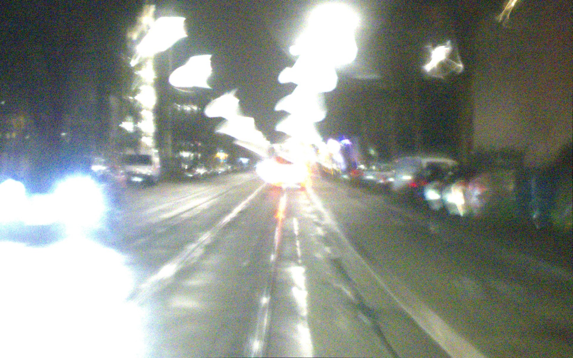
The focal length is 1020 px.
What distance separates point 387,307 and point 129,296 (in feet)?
9.40

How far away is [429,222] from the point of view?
27.2 metres

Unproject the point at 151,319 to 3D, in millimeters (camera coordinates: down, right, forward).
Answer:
(1338, -1243, 9569)

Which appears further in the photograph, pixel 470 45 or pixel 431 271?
pixel 470 45

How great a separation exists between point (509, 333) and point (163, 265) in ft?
21.3

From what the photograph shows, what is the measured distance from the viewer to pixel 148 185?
2563 inches

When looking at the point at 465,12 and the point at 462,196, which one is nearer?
the point at 462,196

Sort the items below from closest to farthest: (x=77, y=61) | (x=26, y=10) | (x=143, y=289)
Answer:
(x=143, y=289) → (x=77, y=61) → (x=26, y=10)

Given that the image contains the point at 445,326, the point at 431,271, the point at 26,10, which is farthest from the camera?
the point at 26,10

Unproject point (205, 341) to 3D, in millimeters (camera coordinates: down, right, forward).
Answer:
(1370, -658, 8482)

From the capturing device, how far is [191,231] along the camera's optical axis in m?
21.5

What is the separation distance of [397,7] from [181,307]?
1375 inches

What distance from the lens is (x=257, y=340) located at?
8.61 m

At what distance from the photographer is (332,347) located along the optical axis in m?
8.50

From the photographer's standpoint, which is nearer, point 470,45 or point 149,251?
point 149,251

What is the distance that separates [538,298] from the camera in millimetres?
11816

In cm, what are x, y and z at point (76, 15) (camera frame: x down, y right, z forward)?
(-652, -853, 4200)

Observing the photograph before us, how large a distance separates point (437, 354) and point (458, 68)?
31.4 metres

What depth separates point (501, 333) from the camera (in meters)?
9.19

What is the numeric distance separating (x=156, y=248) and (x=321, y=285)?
5586 mm

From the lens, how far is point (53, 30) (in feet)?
136

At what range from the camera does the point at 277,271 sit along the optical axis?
14.0 meters

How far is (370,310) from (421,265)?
499 centimetres
